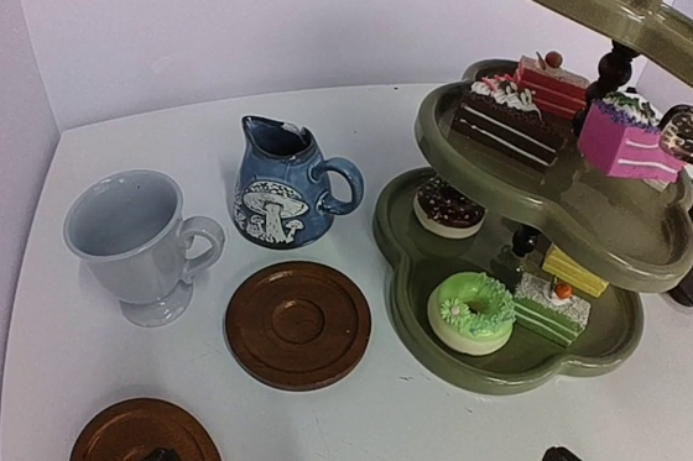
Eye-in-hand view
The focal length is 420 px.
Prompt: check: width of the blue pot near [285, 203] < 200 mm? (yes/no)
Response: yes

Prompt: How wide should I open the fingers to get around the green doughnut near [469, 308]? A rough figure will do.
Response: 7 cm wide.

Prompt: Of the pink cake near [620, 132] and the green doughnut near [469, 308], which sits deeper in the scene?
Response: The green doughnut is further.

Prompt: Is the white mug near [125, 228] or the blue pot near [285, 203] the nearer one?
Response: The closer one is the white mug.

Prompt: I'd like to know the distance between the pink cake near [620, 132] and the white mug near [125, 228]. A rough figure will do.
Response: Looks like 34 cm.

